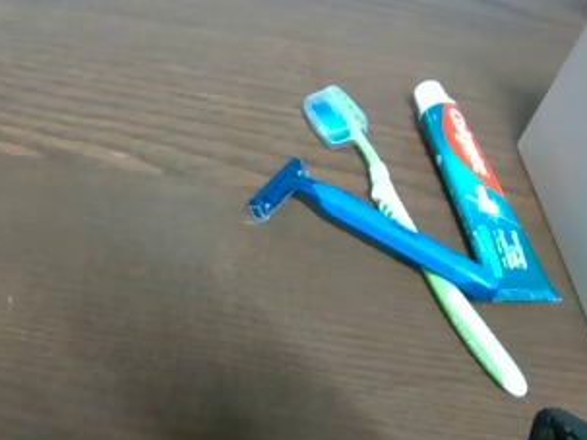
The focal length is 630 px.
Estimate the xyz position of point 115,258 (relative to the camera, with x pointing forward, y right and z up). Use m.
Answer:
(0.270, -0.079, -0.017)

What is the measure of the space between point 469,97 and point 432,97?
0.05 m

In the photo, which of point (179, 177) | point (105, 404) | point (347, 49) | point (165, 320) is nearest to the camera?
point (105, 404)

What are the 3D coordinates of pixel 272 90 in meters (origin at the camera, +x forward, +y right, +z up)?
(0.376, -0.014, 0.077)

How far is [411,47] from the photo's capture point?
43.5cm

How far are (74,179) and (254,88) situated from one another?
12.7 cm

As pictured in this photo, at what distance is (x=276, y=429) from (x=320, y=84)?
0.23m

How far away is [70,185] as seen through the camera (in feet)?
0.97

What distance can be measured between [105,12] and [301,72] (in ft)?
0.45

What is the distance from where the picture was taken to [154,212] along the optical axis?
293mm

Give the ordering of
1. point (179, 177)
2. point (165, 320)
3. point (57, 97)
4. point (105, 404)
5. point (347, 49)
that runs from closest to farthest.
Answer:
1. point (105, 404)
2. point (165, 320)
3. point (179, 177)
4. point (57, 97)
5. point (347, 49)

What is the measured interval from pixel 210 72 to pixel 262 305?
0.17 metres

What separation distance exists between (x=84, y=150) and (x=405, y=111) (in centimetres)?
18.9

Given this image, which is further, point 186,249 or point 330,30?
point 330,30

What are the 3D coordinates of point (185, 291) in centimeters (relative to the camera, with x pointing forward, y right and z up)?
(26.6, -4.7, -3.1)

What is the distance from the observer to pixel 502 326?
286mm

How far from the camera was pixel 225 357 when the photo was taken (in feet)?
0.81

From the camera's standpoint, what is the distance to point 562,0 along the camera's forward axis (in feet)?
1.72

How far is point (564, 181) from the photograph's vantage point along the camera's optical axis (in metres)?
0.33

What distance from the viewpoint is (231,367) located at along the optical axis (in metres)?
0.25

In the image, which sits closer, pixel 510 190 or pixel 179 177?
pixel 179 177

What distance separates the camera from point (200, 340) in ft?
0.82

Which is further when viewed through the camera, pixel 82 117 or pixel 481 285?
pixel 82 117
